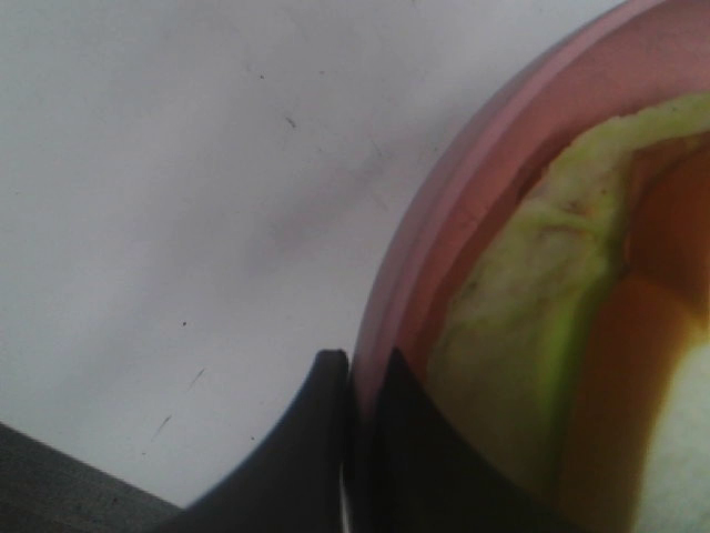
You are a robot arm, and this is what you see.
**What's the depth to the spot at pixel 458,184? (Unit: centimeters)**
The spot at pixel 458,184 is at a depth of 9.9 centimeters.

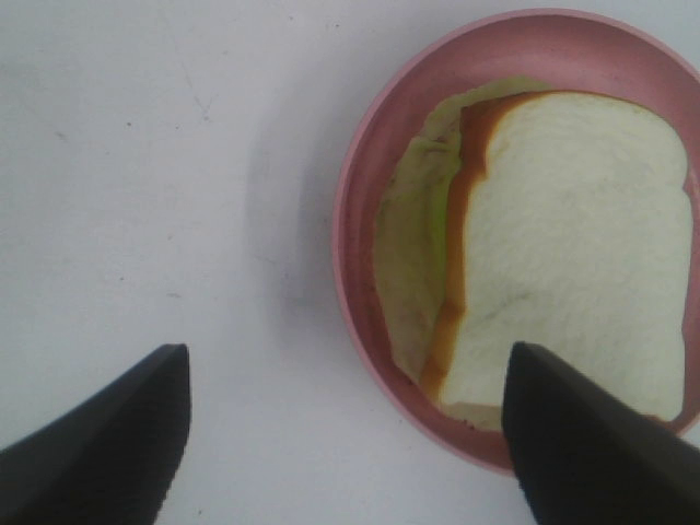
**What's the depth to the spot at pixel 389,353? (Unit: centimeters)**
The spot at pixel 389,353 is at a depth of 24.5 centimeters.

